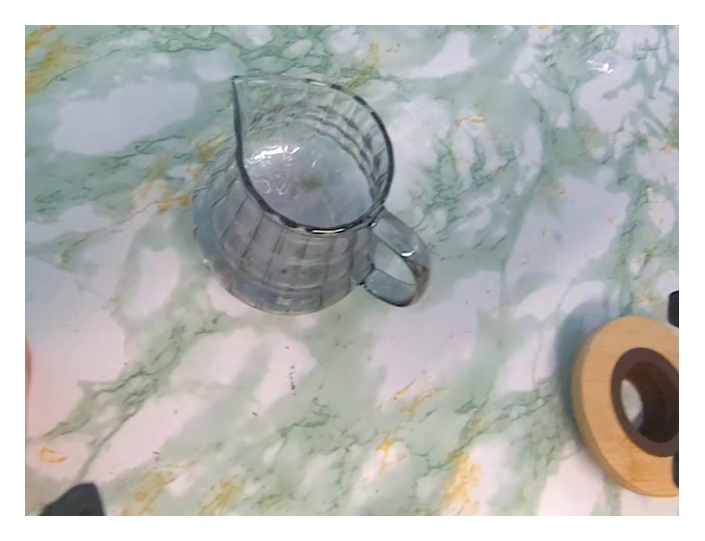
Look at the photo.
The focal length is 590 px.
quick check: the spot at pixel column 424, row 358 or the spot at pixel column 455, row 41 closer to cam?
The spot at pixel column 424, row 358

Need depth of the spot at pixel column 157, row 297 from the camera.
~33.3 cm

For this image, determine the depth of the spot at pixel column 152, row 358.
~32.5 cm

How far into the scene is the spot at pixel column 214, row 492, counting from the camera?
~31.8 cm

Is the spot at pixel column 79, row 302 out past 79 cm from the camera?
Nope

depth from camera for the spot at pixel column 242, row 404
~33.1 cm

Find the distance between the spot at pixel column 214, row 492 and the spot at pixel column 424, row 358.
~13.4 cm

